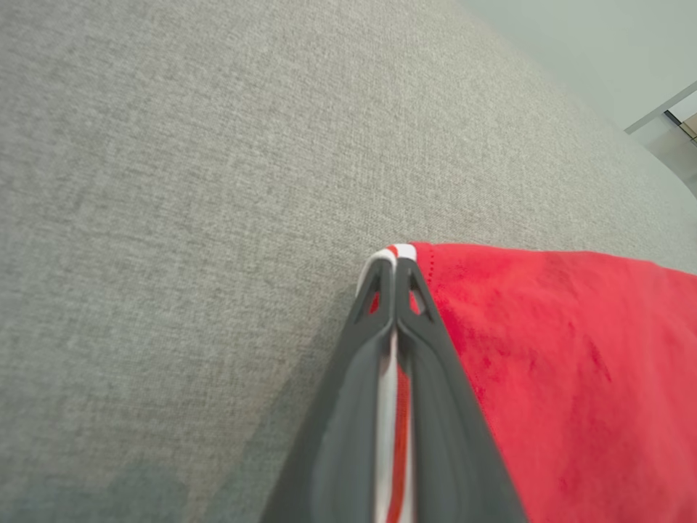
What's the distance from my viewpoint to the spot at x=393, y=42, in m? Approximately 0.182 m
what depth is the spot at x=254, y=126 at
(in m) Approximately 0.122 m
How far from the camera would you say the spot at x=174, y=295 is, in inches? Approximately 3.8 in
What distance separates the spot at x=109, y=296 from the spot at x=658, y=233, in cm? Approximately 35.7 cm
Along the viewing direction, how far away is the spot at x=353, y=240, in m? Approximately 0.125 m
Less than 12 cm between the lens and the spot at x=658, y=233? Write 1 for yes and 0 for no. 0
